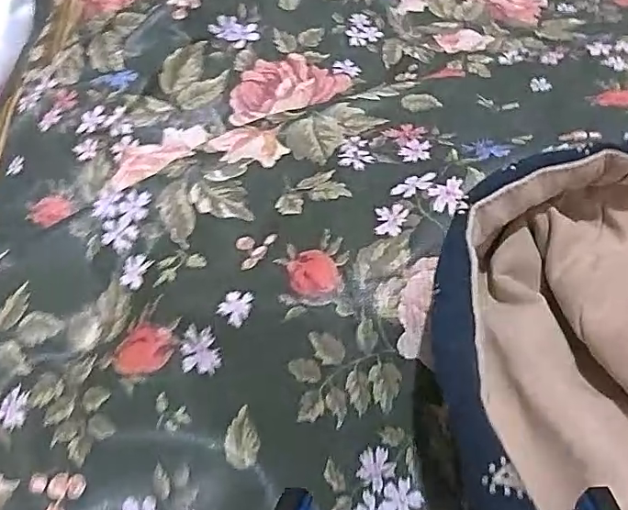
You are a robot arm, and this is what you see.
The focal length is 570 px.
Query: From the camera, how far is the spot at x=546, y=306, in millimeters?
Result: The depth is 148 mm.
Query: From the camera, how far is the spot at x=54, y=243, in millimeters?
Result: The depth is 211 mm.
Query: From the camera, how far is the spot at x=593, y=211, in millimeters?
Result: The depth is 155 mm.
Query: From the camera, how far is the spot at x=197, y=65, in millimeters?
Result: The depth is 294 mm.
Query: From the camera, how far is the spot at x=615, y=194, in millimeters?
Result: The depth is 155 mm.
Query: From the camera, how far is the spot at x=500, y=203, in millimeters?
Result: The depth is 147 mm.
